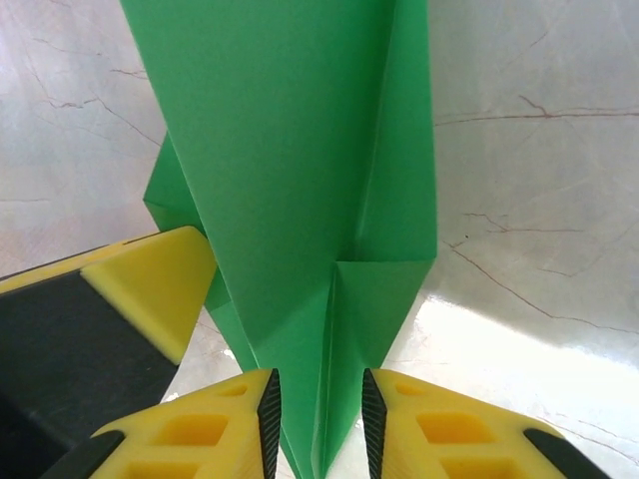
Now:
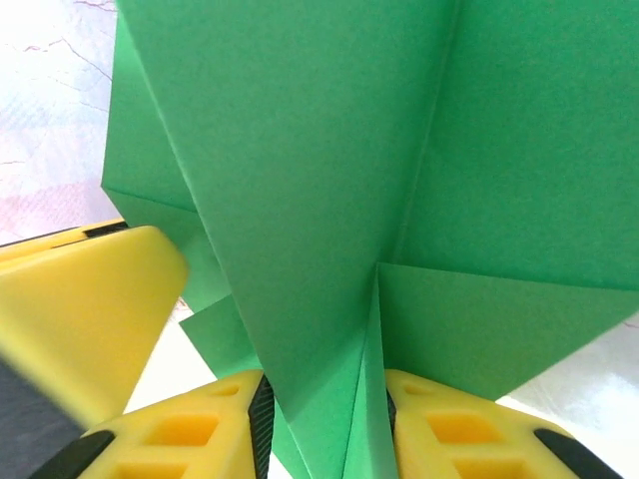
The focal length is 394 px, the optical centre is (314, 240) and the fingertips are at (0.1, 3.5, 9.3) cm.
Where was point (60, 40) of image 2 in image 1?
[95, 99]
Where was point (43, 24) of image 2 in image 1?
[81, 86]
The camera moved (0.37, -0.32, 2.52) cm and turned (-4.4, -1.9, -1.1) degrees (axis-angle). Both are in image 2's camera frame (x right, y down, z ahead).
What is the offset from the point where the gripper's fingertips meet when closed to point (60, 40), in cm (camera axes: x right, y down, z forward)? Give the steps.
Same point in image 1: (95, 99)
Lens distortion: small
Without the rotation = (95, 99) rotated by (4.4, 1.9, 1.1) degrees = (108, 63)
Parallax in x = 108 - 60 = 48 px
Pixels from centre = 108 - 314 = -206 px
Depth = (focal length × move right - pixels from centre × move ahead) / parallax = (394 × 0.37 - (-206) × 2.52) / 48 = (145.78 - (-519.12)) / 48 = 664.9 / 48 = 13.9 cm
Right of the camera ≈ -9.1 cm
Down from the camera ≈ -7.2 cm
Offset = (right, down, depth) - fingertips = (-9.1, -7.2, 13.9) - (0.1, 3.5, 9.3) = (-9.2, -10.7, 4.6) cm
Would closing now pinch that exact spot? no
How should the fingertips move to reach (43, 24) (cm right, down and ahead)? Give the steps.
Same point in image 1: (81, 86)
Lens distortion: small
Without the rotation = (81, 86) rotated by (4.4, 1.9, 1.1) degrees = (94, 49)
Parallax in x = 94 - 43 = 51 px
Pixels from centre = 94 - 314 = -220 px
Depth = (focal length × move right - pixels from centre × move ahead) / parallax = (394 × 0.37 - (-220) × 2.52) / 51 = (145.78 - (-554.4)) / 51 = 700.18 / 51 = 13.7 cm
Right of the camera ≈ -9.6 cm
Down from the camera ≈ -7.6 cm
Offset = (right, down, depth) - fingertips = (-9.6, -7.6, 13.7) - (0.1, 3.5, 9.3) = (-9.7, -11.1, 4.4) cm
Would closing now pinch that exact spot? no
